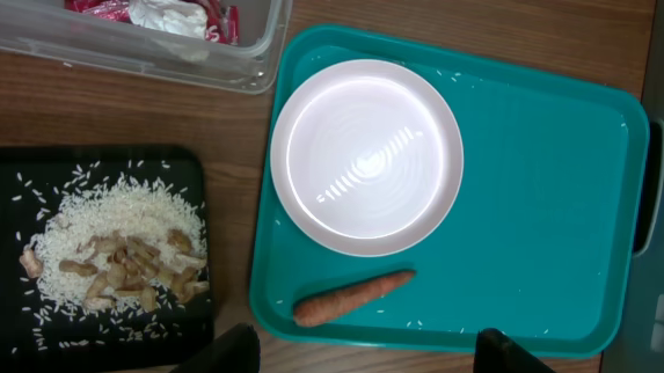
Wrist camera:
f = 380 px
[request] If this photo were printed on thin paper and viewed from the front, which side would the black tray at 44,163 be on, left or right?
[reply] left
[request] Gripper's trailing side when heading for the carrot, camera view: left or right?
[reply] right
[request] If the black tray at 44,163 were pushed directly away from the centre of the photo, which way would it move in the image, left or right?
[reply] left
